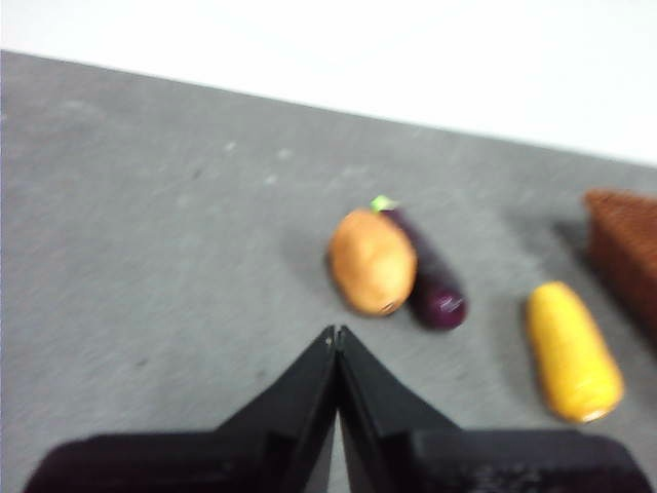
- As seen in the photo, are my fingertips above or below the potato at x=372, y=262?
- Below.
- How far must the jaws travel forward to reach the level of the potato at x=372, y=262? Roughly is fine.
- 8 in.
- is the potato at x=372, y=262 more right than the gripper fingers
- Yep.
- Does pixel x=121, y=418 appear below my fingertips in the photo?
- Yep.
